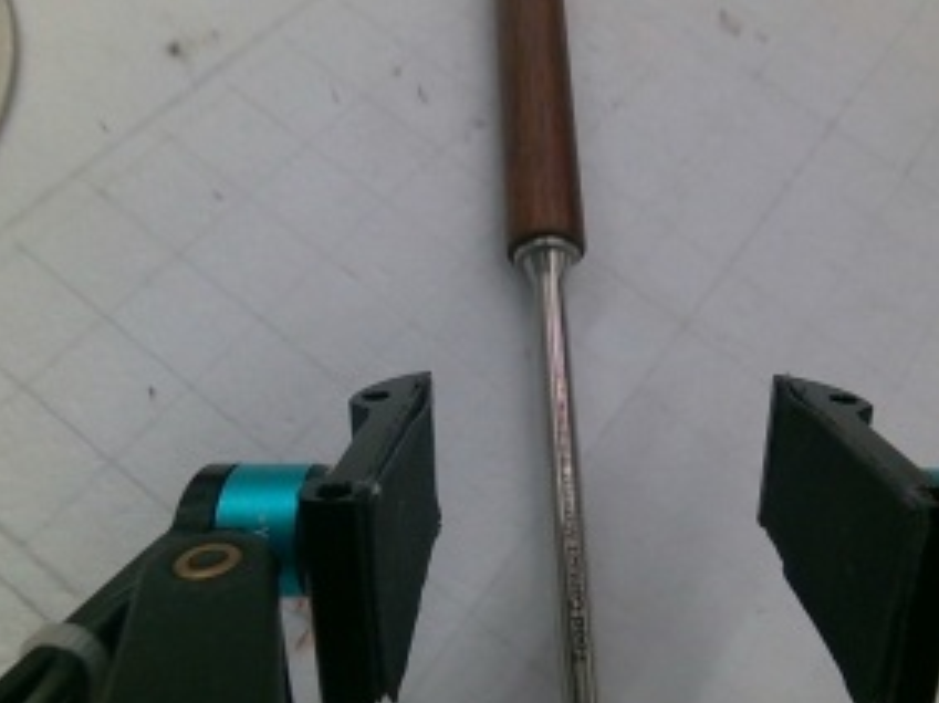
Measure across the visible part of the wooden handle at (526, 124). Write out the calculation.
Physical size ≈ 1.6 cm
Edge pixels: (502, 126), (571, 122)
Size in the image = √((571 − 502)² + (126 − 122)²) = 69 px
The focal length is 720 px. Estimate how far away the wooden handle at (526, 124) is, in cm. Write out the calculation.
Depth = focal length × physical size ÷ size in the image = 720 × 1.6 ÷ 69 = 16.7 cm
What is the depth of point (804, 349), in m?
0.166
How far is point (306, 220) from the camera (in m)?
0.160
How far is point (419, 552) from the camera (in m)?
0.092
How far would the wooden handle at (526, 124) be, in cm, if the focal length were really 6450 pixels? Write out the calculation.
Depth = focal length × physical size ÷ size in the image = 6450 × 1.6 ÷ 69 = 149.6 cm
